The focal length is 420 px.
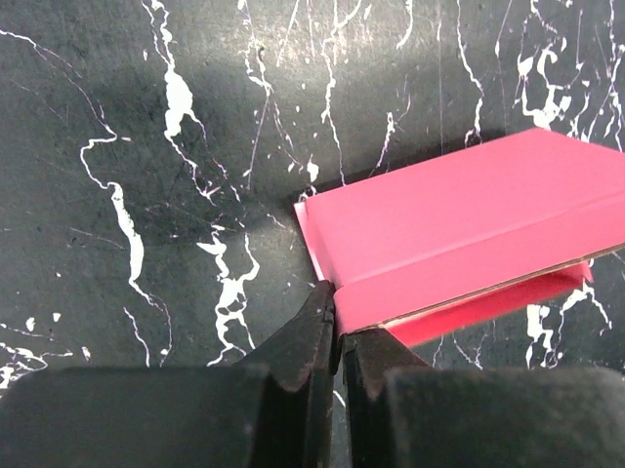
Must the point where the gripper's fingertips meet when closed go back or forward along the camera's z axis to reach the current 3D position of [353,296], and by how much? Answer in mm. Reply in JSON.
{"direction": "back", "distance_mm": 36}

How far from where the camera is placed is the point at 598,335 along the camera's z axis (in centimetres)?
28.5

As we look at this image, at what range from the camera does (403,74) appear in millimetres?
203

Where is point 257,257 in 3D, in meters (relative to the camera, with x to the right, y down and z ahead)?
(-0.028, 0.012, 0.221)

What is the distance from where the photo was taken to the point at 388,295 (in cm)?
10.8

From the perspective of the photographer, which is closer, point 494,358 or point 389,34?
point 389,34

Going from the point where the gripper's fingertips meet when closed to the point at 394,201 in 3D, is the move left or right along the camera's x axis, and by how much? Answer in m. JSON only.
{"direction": "right", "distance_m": 0.023}

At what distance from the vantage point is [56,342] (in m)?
0.217

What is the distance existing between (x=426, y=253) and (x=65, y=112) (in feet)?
0.529

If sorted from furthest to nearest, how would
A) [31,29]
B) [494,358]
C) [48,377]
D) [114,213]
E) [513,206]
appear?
[494,358] → [114,213] → [31,29] → [513,206] → [48,377]

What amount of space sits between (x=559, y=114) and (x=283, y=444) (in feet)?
0.800

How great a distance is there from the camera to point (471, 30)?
20.2cm

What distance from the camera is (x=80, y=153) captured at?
0.191 metres

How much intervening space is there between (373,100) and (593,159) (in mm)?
100

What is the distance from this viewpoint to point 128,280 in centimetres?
21.3

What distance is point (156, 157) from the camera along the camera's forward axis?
19.7cm

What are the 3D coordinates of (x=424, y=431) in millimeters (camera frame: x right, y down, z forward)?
(8, 14, 29)

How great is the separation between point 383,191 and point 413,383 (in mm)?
153

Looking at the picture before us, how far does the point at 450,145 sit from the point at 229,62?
0.117 m

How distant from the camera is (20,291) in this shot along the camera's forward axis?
0.206 meters

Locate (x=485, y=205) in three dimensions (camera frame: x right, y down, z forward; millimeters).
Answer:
(60, -10, 143)

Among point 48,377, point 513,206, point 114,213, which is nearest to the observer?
point 48,377

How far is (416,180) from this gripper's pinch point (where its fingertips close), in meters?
0.065

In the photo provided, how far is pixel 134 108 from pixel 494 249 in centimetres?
15.9

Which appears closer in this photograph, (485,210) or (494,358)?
(485,210)

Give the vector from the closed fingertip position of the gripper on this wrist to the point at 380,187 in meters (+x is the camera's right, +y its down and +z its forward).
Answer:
(0.021, -0.040, 0.038)
